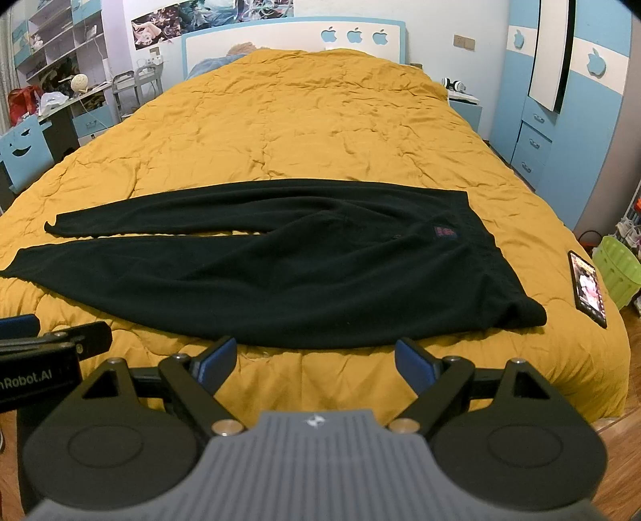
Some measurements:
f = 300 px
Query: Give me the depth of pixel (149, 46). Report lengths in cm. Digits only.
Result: 156.8
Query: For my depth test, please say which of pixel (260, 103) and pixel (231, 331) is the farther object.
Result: pixel (260, 103)
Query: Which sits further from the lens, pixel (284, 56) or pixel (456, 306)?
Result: pixel (284, 56)
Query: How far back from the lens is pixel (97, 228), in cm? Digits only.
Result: 48.6
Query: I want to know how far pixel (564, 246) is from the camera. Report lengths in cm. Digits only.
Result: 42.3
